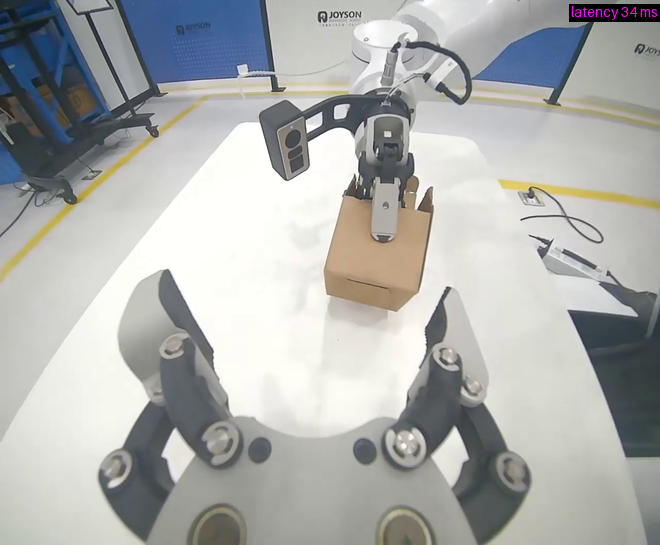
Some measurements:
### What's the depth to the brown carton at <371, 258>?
roughly 21.3 cm

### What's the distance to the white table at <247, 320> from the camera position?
roughly 28.5 cm

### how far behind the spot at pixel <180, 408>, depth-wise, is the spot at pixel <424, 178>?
roughly 40.9 cm

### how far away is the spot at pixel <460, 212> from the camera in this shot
roughly 40.7 cm

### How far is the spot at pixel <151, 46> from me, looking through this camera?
roughly 252.9 cm

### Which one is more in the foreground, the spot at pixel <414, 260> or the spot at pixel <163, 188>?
the spot at pixel <414, 260>

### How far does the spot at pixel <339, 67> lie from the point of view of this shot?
roughly 249.4 cm

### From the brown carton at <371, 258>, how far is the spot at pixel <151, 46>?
roughly 393.9 cm

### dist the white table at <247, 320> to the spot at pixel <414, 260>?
roughly 19.1 cm

